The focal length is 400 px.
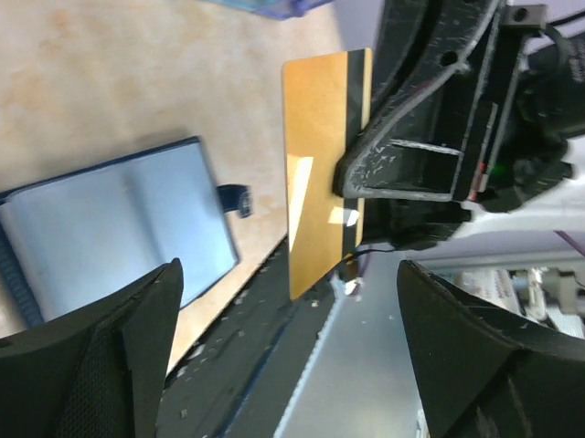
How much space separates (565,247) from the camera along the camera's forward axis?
74.6 cm

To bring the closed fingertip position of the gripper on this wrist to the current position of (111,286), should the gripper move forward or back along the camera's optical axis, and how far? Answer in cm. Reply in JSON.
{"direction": "forward", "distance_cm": 5.8}

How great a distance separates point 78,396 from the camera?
76 millimetres

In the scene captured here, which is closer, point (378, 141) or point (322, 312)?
point (378, 141)

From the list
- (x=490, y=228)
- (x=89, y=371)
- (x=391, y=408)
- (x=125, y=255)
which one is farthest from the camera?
(x=391, y=408)

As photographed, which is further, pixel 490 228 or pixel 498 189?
pixel 490 228

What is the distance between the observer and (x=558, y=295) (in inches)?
34.55

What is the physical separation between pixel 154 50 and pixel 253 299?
0.678ft

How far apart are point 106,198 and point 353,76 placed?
14.6 centimetres

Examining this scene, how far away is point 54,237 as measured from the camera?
0.183 m

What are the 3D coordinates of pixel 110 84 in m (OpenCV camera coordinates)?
(-0.109, -0.081, 0.234)

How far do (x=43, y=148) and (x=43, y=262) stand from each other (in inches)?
2.30

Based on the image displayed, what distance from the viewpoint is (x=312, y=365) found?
0.407 m

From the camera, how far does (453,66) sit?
0.169 m

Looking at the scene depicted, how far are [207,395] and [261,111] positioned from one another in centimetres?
25.8

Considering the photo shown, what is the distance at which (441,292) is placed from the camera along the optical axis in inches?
4.23

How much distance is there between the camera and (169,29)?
0.937 ft

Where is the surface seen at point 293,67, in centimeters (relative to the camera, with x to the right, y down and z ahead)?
(0.0, -4.5, 11.7)

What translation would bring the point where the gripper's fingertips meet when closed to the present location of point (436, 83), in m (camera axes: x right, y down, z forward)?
(0.062, -0.077, 0.017)

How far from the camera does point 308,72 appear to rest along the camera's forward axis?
4.82 inches

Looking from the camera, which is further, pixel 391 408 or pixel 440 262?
pixel 440 262

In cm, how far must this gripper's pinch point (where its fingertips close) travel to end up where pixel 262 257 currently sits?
21.3

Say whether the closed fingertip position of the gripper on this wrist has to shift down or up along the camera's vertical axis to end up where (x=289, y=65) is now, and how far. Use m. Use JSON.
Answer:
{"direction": "up", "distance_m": 0.064}

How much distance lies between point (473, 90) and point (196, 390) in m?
0.244

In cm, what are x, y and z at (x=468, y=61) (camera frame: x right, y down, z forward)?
(8.2, -7.3, 18.3)

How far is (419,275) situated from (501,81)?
12.7 cm

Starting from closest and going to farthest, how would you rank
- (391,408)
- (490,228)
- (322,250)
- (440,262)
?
(322,250), (490,228), (391,408), (440,262)
